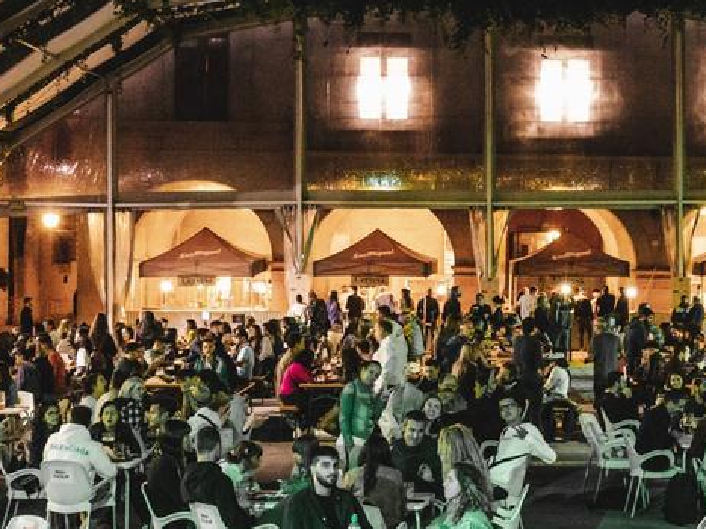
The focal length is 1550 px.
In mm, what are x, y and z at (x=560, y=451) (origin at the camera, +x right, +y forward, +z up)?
(2039, 15158, -1840)

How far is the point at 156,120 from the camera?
23.5m

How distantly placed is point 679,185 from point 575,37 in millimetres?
2727

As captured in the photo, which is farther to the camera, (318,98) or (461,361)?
(318,98)

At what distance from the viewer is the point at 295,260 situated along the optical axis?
2307 cm

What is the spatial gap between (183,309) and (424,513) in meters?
17.5

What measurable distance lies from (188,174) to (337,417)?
12268 millimetres

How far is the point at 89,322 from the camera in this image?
84.3 ft

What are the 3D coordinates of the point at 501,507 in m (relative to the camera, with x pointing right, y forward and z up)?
(0.82, 8.55, -1.35)

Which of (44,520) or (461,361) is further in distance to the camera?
(461,361)

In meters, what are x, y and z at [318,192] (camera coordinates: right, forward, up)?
(-0.51, 23.19, 1.06)

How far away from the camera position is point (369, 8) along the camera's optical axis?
13.6 meters

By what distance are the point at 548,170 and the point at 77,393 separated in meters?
9.38

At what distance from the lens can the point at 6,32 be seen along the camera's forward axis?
752 inches

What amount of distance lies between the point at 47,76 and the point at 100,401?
11.0 meters

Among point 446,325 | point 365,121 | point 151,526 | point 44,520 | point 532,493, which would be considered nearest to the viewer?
point 44,520

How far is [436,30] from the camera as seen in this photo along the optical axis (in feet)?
76.3

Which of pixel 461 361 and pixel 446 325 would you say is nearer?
pixel 461 361

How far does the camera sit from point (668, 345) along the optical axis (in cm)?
1730

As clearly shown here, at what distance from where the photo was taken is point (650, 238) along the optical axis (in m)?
24.3

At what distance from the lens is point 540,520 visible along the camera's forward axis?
447 inches

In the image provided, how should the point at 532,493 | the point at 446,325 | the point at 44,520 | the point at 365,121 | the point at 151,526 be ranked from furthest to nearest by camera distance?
1. the point at 365,121
2. the point at 446,325
3. the point at 532,493
4. the point at 151,526
5. the point at 44,520

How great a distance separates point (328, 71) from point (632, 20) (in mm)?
4608
